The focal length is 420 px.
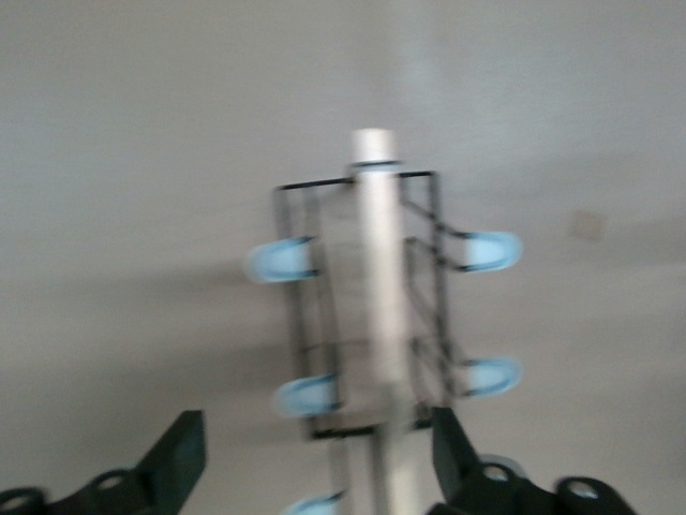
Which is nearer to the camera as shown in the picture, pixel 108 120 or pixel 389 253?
pixel 389 253

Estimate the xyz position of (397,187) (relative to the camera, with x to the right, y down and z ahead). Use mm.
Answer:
(43, -63, 350)

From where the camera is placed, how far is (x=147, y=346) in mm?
368

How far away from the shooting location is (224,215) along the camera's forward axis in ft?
1.15

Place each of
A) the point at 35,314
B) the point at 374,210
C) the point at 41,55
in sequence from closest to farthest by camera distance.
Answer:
the point at 374,210, the point at 41,55, the point at 35,314

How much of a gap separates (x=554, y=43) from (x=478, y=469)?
0.35 m

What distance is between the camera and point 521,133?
1.134 ft

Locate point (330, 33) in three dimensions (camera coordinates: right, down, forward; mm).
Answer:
(-13, -183, 331)

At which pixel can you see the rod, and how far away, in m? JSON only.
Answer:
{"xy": [375, 279], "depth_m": 0.212}

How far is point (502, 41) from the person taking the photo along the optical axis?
334 millimetres

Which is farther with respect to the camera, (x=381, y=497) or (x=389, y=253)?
(x=381, y=497)

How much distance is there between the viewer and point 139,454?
38.3 centimetres

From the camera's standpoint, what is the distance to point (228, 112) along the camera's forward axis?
0.34 m

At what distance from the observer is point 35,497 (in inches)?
3.90

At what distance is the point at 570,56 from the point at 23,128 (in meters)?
0.45

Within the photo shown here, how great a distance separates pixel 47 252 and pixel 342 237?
0.833 feet

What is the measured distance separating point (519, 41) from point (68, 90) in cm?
36.9

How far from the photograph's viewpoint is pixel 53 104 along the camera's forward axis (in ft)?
1.10
